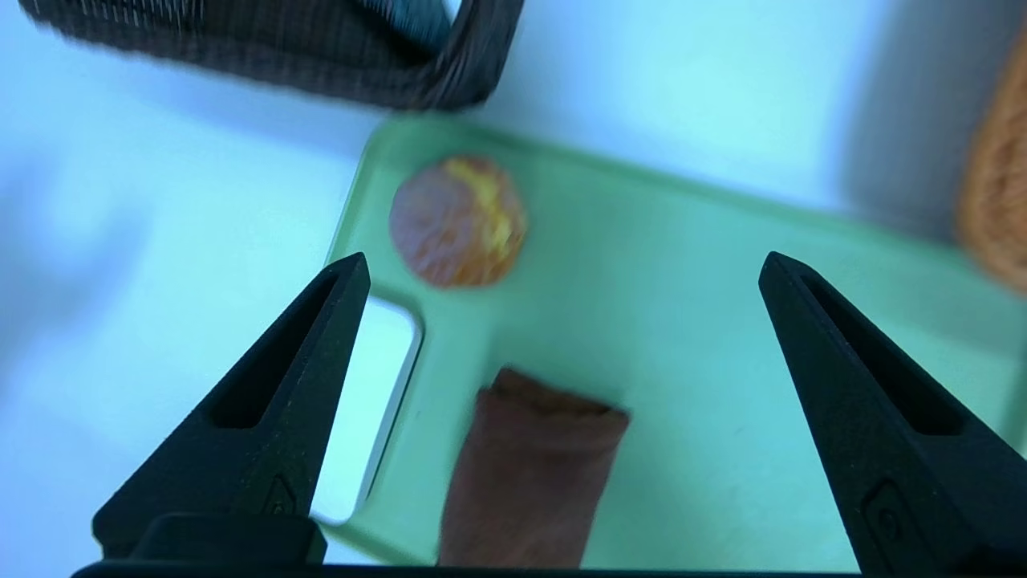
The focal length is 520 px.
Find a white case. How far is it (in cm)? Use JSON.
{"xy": [366, 401], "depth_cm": 30.7}
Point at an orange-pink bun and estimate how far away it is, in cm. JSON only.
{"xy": [458, 221], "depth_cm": 27.4}
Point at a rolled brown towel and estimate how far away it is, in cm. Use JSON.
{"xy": [529, 474], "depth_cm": 24.1}
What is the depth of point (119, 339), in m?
0.373
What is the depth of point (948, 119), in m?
0.283
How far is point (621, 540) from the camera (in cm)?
28.8
